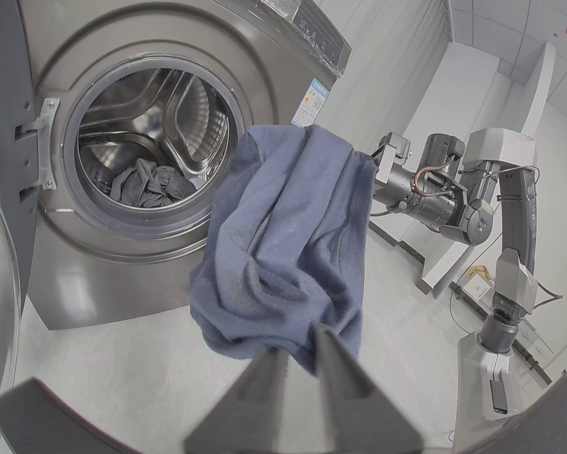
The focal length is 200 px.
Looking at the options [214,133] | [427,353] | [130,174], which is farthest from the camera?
[427,353]

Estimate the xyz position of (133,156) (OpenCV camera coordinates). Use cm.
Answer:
(-43.0, -19.8, 46.2)

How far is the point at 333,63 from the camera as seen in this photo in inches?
12.86

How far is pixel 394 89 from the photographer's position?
53.56 inches

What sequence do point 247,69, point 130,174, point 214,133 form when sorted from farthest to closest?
point 214,133 → point 130,174 → point 247,69

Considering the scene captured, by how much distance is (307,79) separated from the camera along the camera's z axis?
1.096 ft

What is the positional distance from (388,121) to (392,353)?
6.473 ft

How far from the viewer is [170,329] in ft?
1.593

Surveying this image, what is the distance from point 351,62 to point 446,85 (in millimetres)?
1858

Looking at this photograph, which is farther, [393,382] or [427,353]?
[427,353]

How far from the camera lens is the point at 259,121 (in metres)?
0.353

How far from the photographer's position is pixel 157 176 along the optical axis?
44.0 cm

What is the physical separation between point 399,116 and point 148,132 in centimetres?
225.2

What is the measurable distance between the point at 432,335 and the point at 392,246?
1.449 m

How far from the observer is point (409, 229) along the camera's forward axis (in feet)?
7.439

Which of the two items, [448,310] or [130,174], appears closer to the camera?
[130,174]

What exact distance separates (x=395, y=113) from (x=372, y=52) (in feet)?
2.828

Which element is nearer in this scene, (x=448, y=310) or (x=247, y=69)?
(x=247, y=69)

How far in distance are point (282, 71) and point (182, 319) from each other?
686 millimetres

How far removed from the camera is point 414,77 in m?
1.416

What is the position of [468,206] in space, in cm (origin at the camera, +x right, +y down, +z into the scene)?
(25.0, -2.8, 19.6)

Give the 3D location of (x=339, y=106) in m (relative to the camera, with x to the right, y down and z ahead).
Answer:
(0.363, -0.816, 1.145)

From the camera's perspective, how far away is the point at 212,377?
0.427 metres
